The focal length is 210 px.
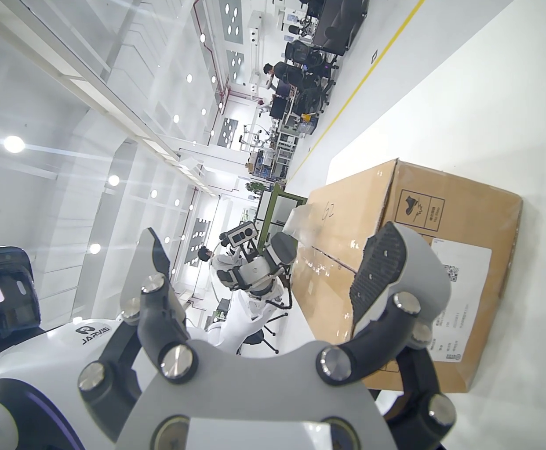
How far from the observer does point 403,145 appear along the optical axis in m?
0.450

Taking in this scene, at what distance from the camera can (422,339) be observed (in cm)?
7.1

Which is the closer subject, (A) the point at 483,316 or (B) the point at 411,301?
(B) the point at 411,301

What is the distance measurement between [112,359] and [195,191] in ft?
25.029

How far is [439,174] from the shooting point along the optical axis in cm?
20.3

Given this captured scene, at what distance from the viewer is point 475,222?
0.208 meters

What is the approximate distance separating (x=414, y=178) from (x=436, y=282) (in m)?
0.167

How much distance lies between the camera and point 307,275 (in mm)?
399

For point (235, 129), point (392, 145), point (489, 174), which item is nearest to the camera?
point (489, 174)

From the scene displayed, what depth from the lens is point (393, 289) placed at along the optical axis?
71mm

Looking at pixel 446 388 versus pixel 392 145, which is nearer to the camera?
pixel 446 388

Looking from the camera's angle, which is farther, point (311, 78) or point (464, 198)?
point (311, 78)

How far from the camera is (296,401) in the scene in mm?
52

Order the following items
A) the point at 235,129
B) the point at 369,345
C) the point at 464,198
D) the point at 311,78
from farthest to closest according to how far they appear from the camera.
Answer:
the point at 235,129
the point at 311,78
the point at 464,198
the point at 369,345

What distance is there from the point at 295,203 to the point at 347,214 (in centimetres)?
192.2

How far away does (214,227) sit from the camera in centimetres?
701.3

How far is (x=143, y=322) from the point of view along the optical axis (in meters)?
0.070

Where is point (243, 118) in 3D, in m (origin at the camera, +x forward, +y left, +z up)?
(6.377, 0.951, 3.322)

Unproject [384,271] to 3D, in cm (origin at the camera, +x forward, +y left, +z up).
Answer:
(7.7, -4.1, -1.7)

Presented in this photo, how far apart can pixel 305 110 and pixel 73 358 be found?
4.986 meters

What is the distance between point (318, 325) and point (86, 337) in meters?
0.457

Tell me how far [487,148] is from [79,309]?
7.226 m

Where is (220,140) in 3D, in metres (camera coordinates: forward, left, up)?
(6.564, 1.724, 2.687)
